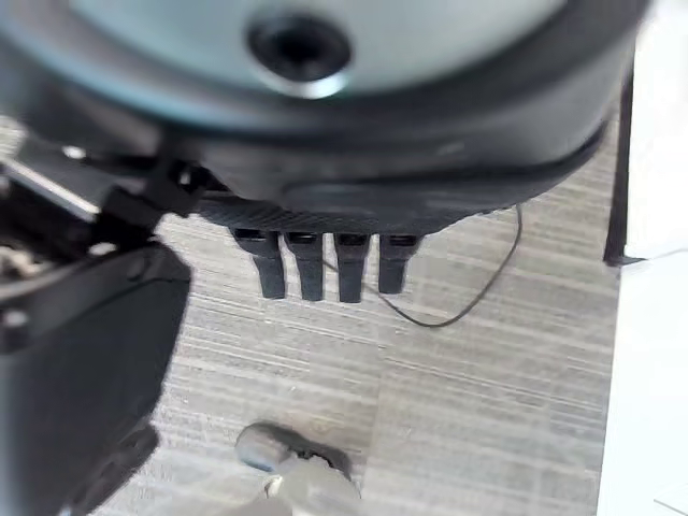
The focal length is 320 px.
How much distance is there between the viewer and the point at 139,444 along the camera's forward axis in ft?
0.321

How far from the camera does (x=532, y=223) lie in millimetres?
573

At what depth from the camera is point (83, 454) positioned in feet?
0.265

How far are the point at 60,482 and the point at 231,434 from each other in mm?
542

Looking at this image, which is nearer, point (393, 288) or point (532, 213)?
point (393, 288)

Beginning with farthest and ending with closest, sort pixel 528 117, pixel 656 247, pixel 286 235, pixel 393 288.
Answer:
pixel 656 247
pixel 393 288
pixel 286 235
pixel 528 117

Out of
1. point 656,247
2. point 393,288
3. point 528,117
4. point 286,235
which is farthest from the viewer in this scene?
point 656,247

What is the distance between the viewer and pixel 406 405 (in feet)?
1.768

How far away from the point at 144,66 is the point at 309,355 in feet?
1.790

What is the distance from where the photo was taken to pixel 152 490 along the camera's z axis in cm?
55.9

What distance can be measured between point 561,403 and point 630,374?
0.130 metres

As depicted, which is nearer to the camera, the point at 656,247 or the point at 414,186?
the point at 414,186

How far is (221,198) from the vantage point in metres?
0.079

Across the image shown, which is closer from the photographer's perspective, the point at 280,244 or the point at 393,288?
the point at 280,244

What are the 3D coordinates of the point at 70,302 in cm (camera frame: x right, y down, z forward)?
(-5.1, 0.6, 6.1)

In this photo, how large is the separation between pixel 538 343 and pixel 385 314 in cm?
26.1

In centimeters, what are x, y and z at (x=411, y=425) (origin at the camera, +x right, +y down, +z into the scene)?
(11.2, 25.8, 53.6)

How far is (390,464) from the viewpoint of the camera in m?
0.530

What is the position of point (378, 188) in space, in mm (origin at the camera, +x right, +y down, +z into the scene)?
(7, -17, 67)

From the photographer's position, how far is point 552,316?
0.553m

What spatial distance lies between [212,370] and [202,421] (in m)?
0.087

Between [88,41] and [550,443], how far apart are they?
27.63 inches

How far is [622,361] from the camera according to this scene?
0.560 metres
